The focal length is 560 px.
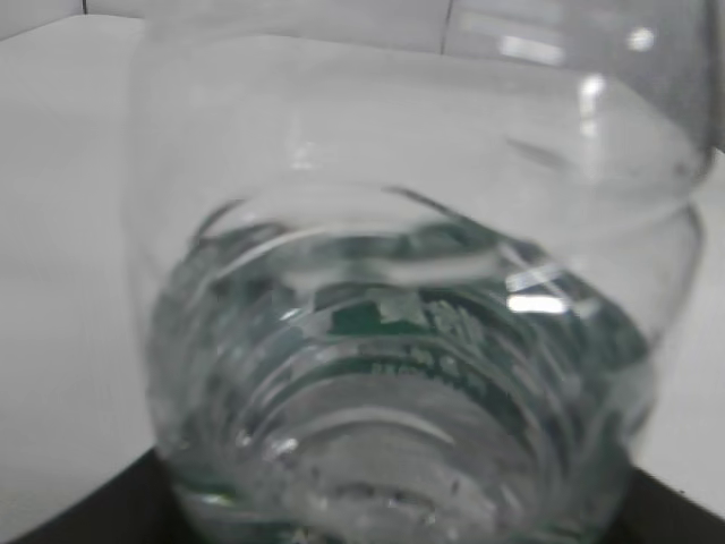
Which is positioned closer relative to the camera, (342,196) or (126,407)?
(126,407)

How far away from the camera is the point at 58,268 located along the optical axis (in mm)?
230

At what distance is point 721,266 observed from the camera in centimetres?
29.1

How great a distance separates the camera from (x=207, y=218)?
0.910ft

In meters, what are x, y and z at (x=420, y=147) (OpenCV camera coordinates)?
(0.040, -0.073, 0.389)

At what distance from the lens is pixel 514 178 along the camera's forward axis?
361mm

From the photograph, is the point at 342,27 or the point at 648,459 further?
the point at 342,27

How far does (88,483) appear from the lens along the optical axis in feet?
0.503

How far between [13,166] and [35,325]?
0.458 ft

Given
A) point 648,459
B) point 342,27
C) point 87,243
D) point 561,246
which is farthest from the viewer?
point 342,27

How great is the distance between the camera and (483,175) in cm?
36.1

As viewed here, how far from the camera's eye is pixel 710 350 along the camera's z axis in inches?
9.09

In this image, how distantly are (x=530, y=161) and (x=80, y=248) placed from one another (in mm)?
286

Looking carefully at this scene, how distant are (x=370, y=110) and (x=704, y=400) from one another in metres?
0.315

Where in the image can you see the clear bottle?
(397, 374)

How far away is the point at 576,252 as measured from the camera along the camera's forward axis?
0.945 feet

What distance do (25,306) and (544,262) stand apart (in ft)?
0.739

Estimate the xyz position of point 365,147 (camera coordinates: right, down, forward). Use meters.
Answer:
(0.002, -0.071, 0.378)
